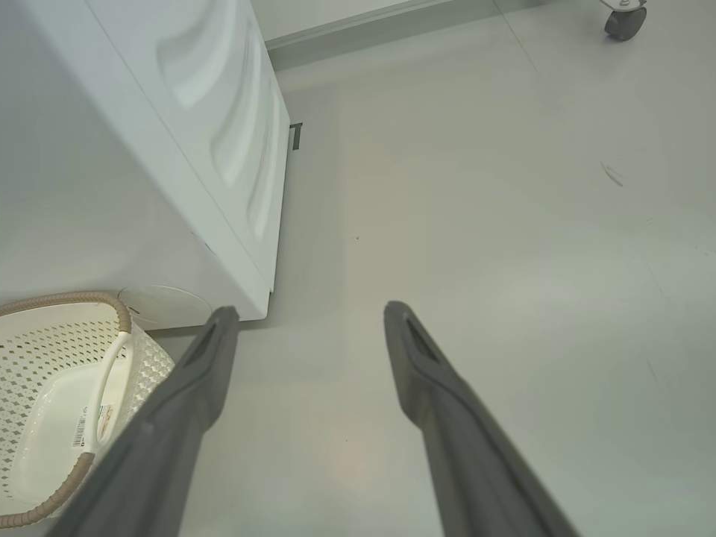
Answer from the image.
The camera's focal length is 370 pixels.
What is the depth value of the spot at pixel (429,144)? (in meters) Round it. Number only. 0.59
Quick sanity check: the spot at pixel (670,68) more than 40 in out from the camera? No.
